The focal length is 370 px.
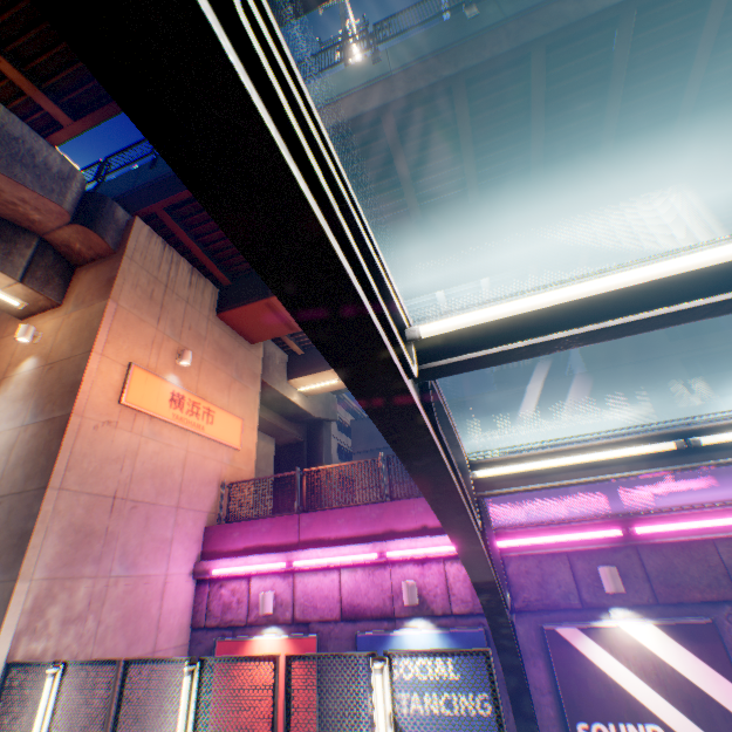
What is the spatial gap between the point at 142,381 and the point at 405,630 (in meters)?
8.34

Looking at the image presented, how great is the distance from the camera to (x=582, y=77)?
887 centimetres

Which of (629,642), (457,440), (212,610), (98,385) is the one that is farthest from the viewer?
(212,610)

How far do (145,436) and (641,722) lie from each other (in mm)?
11076

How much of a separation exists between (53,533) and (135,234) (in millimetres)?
7627

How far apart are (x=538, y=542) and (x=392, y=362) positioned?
6701 millimetres

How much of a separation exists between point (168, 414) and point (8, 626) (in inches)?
193

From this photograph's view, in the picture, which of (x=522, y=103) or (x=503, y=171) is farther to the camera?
(x=503, y=171)

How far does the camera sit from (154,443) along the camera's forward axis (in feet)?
31.1

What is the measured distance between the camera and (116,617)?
7.68 metres

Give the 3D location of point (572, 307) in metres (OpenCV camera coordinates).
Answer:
(1.29, -0.37, 2.34)

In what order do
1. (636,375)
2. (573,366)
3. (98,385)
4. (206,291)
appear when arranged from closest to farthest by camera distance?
(98,385)
(206,291)
(636,375)
(573,366)

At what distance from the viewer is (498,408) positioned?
30731mm

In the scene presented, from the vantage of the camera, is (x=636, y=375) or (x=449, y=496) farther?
(x=636, y=375)

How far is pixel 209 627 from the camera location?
9171mm

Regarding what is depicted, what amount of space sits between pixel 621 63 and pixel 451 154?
13.2 feet

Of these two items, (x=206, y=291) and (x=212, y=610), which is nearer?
(x=212, y=610)

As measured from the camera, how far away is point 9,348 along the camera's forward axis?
9874 millimetres

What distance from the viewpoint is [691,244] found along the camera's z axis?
45.5 ft

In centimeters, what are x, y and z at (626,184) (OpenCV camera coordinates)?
(673, -470, 968)

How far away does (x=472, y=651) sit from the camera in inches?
158

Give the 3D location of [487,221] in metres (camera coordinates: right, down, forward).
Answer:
(3.49, -4.13, 10.71)

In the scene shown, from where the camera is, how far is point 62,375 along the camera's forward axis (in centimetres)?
850
